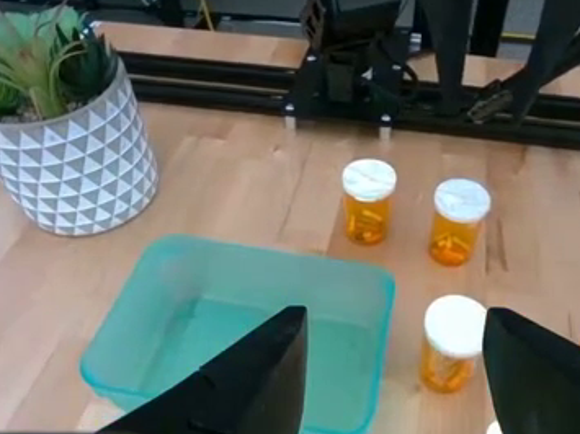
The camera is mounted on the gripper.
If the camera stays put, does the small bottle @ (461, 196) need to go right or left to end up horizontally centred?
left

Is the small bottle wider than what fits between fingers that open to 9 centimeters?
no

